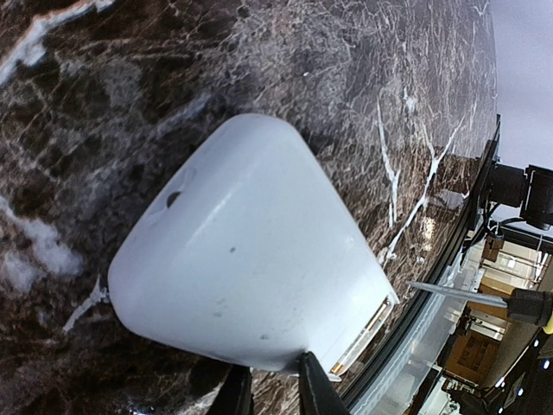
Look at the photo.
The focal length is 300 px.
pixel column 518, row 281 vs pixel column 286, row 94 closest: pixel column 286, row 94
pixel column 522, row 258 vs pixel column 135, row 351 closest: pixel column 135, row 351
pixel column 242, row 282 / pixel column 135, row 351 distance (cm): 3.8
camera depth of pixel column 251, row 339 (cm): 7.0
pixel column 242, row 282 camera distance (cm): 6.1
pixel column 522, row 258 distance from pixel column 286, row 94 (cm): 740.8
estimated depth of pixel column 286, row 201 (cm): 6.2
